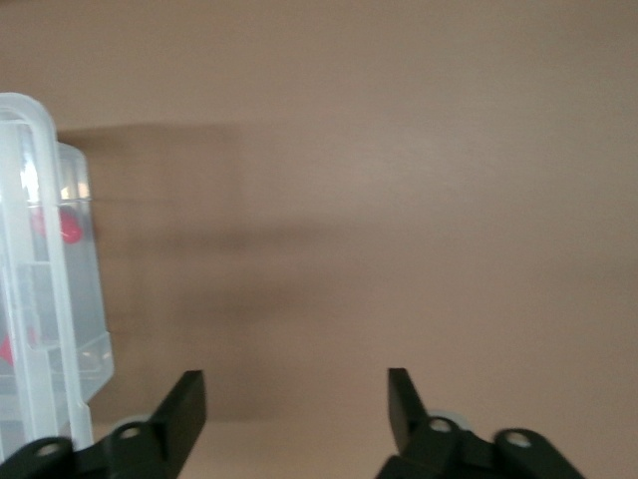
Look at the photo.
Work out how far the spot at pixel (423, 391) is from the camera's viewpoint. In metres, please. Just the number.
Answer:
0.526
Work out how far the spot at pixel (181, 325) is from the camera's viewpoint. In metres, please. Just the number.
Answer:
0.542
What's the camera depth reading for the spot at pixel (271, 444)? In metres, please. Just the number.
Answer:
0.549
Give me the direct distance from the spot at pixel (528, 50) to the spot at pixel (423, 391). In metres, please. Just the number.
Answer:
0.460
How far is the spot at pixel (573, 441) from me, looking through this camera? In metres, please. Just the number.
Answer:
0.520
